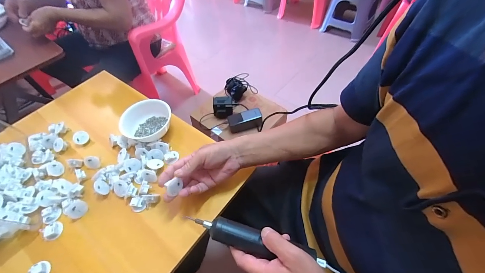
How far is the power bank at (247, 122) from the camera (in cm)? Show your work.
Edges: (228, 124), (262, 116)
Physical size ≈ 13.6 cm
Apparent size = sqrt((262 - 228)^2 + (124 - 116)^2) = 35 px
Focal length ≈ 220 px
Distance from the camera = focal length * physical size / apparent size = 220 * 13.6 / 35 = 85.5 cm
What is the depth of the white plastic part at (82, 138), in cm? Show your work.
Edges: (72, 138), (90, 138)
Physical size ≈ 4.2 cm
Apparent size = 90 - 72 = 18 px
Distance from the camera = focal length * physical size / apparent size = 220 * 4.2 / 18 = 51.3 cm
